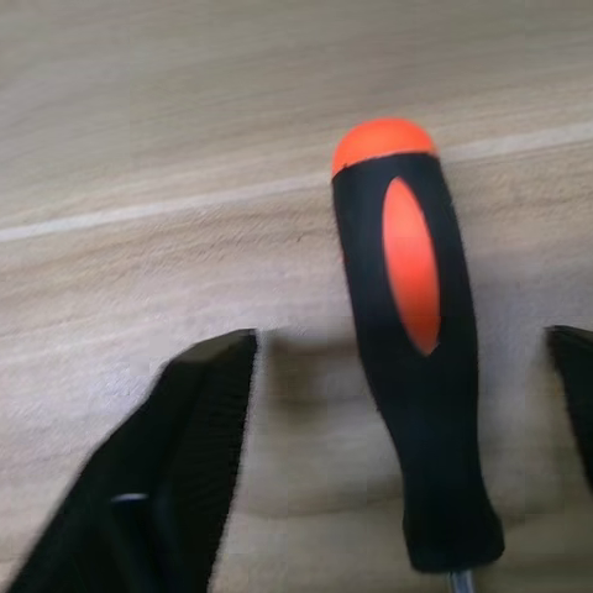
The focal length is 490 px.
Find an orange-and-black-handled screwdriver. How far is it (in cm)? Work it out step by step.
Position in the image: (407, 272)
Opposite edges: (364, 365), (476, 345)
Size in pixels = sqrt((476 - 364)^2 + (365 - 345)^2) = 114 px
Real size: about 2.3 cm
Distance from the camera = focal length * real size / size in pixels = 490 * 2.3 / 114 = 9.9 cm
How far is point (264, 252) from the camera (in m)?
0.119
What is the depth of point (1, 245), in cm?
12.8
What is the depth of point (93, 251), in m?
0.125
